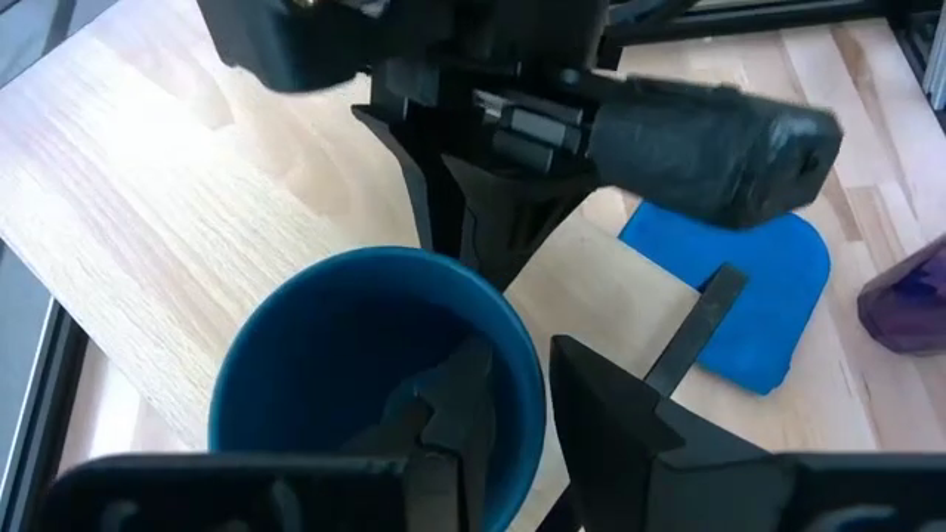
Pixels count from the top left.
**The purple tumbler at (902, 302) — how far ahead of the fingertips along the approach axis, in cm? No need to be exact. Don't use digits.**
nineteen centimetres

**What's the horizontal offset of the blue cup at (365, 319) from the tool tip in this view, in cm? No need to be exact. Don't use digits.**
left four centimetres

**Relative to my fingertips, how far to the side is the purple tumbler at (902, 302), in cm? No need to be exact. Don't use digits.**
right twenty-seven centimetres

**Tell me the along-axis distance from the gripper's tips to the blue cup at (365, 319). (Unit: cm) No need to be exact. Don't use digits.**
three centimetres

